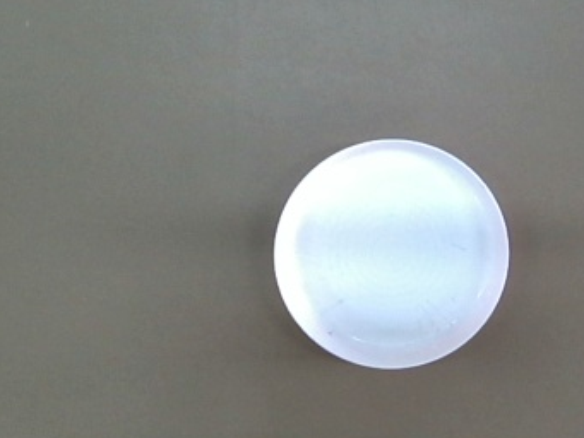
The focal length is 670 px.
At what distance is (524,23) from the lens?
1.631ft

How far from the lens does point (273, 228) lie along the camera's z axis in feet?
1.782

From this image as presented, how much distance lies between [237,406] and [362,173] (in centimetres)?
22.5

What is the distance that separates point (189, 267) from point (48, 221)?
118mm

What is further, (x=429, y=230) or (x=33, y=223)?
(x=33, y=223)

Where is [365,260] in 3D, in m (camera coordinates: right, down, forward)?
(0.060, 0.034, 0.535)

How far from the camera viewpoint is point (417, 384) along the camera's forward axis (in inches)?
21.55

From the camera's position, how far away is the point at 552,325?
0.527 m

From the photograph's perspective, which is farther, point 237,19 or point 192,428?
point 192,428

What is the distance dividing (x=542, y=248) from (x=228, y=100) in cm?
27.7

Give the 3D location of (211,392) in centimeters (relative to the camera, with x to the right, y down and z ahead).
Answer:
(-6.7, 14.8, 56.9)

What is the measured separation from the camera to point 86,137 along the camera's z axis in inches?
21.63

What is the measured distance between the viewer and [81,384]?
581mm

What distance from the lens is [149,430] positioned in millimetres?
580

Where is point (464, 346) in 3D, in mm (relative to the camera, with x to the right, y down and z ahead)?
(145, 107, 538)

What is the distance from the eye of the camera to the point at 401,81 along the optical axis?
0.514 metres

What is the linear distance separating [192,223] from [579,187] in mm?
313

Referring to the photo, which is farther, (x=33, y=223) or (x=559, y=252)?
(x=33, y=223)

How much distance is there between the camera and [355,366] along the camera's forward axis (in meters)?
0.551

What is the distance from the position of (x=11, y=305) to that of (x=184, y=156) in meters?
0.192

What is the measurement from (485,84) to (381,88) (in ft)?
0.268
